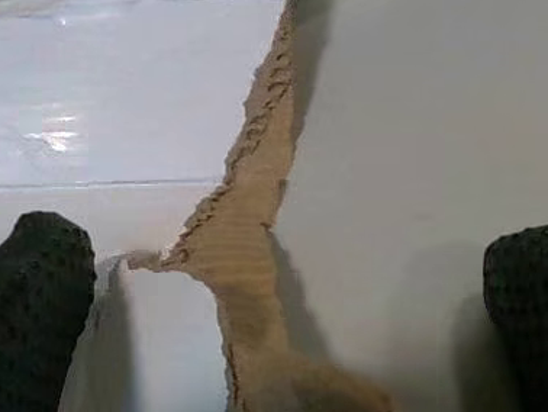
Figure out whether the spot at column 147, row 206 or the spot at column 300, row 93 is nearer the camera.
the spot at column 147, row 206
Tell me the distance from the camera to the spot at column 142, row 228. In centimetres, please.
~12.6 cm
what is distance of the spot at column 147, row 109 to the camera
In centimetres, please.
~14.8 cm
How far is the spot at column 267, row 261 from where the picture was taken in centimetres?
~11.5 cm
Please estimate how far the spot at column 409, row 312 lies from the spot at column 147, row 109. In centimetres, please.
~8.1 cm
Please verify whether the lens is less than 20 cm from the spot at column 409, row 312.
yes
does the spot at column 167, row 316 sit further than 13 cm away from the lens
no
